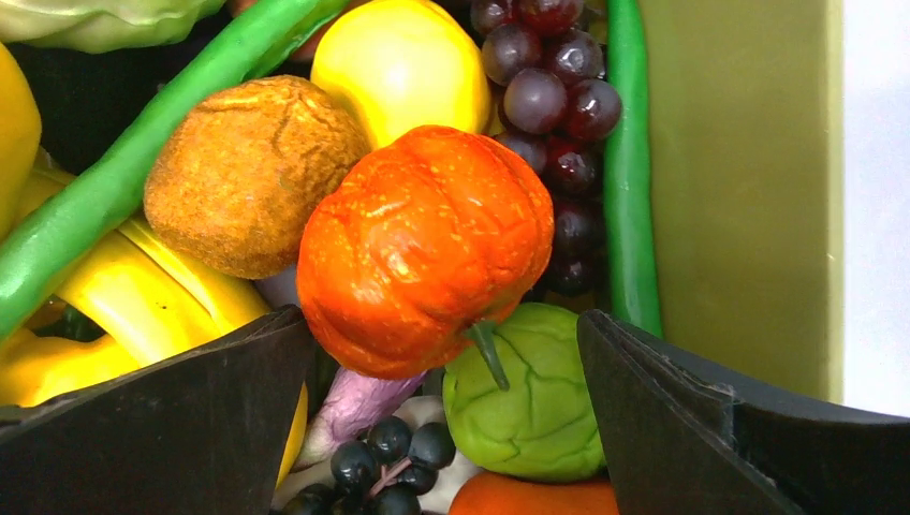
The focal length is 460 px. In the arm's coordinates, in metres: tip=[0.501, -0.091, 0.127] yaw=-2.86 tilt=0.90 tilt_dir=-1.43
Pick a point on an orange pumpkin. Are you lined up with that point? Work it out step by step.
Orange pumpkin: pixel (427, 240)
Spot straight below the gripper: (443, 312)
Gap right in the picture: about -0.012 m
Gap up in the picture: about 0.021 m
Picture right, in the arm's axes = (cos(yaw), sin(yaw)) = (cos(-2.86), sin(-2.86)) = (-0.961, -0.278)
Picture up, in the arm's axes = (-sin(yaw), cos(yaw)) = (0.278, -0.961)
Move = gap right * picture right + gap up * picture up = -0.012 * (-0.961, -0.278) + 0.021 * (0.278, -0.961) = (0.017, -0.017) m
Goal = tip + move = (0.501, -0.091) + (0.017, -0.017) = (0.518, -0.108) m
Length of the move = sqrt(0.017^2 + (-0.017)^2) = 0.024 m
Lined up (within 0.02 m)? 0.024 >= 0.02, so no
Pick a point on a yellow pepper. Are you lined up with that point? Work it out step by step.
Yellow pepper: pixel (396, 59)
Spot straight below the gripper: (443, 312)
Gap right in the picture: about -0.016 m
Gap up in the picture: about 0.082 m
Picture right, in the arm's axes = (cos(yaw), sin(yaw)) = (cos(-2.86), sin(-2.86)) = (-0.961, -0.278)
Picture up, in the arm's axes = (-sin(yaw), cos(yaw)) = (0.278, -0.961)
Move = gap right * picture right + gap up * picture up = -0.016 * (-0.961, -0.278) + 0.082 * (0.278, -0.961) = (0.038, -0.074) m
Goal = tip + move = (0.501, -0.091) + (0.038, -0.074) = (0.539, -0.165) m
Length of the move = sqrt(0.038^2 + (-0.074)^2) = 0.083 m
Lined up (within 0.02 m)? 0.083 >= 0.02, so no
